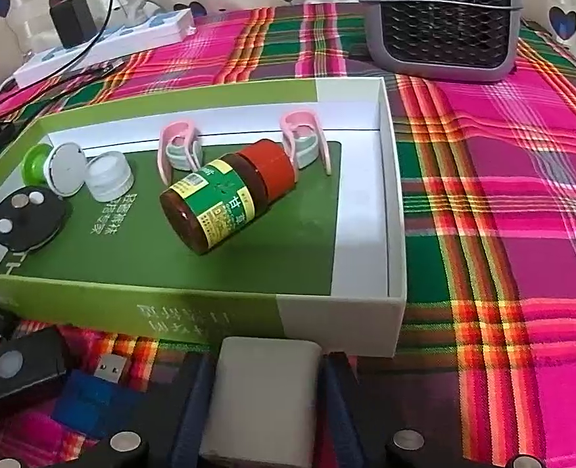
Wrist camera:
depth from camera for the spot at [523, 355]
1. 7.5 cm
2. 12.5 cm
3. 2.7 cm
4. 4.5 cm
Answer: 2. 12.5 cm
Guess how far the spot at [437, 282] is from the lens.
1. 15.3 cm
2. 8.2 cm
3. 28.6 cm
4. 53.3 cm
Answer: 1. 15.3 cm
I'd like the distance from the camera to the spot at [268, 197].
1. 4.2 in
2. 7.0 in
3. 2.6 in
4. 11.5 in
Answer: 2. 7.0 in
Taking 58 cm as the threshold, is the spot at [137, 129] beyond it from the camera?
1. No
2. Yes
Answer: 1. No
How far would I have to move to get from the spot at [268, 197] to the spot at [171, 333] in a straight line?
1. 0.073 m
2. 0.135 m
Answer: 1. 0.073 m
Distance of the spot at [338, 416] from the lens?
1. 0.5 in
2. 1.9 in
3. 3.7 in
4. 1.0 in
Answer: 3. 3.7 in
